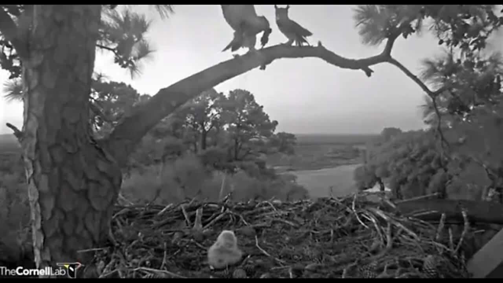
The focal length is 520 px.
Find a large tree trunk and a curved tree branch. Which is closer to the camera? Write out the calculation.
Large tree trunk: pixel (65, 136), depth ≈ 394.9 cm
Curved tree branch: pixel (221, 75), depth ≈ 441.6 cm
Compare the depths: 394.9 < 441.6
Closer to the camera: large tree trunk
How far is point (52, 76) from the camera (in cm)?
393.5
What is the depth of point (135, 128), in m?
4.29
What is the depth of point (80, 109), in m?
4.03
